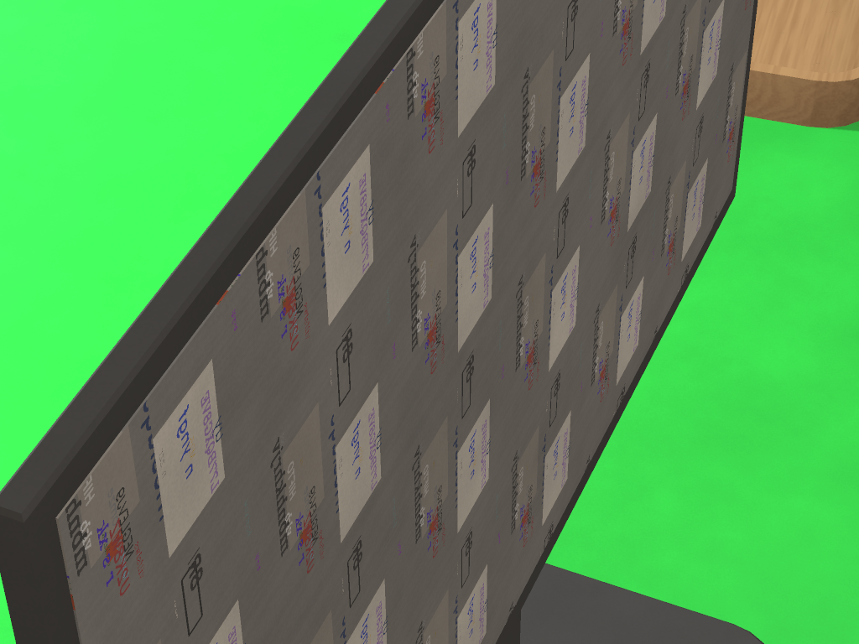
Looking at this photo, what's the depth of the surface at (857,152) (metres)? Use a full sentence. In this image, the depth of the surface at (857,152) is roughly 1.140 m.
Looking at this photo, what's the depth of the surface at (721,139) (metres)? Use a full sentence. In this image, the depth of the surface at (721,139) is roughly 0.872 m.
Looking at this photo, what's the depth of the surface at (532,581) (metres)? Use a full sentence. In this image, the depth of the surface at (532,581) is roughly 0.773 m.
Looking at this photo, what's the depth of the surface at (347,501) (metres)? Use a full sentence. In this image, the depth of the surface at (347,501) is roughly 0.548 m.
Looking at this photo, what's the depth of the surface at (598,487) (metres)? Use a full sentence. In this image, the depth of the surface at (598,487) is roughly 0.964 m.
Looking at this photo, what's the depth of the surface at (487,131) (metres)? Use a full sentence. In this image, the depth of the surface at (487,131) is roughly 0.573 m.
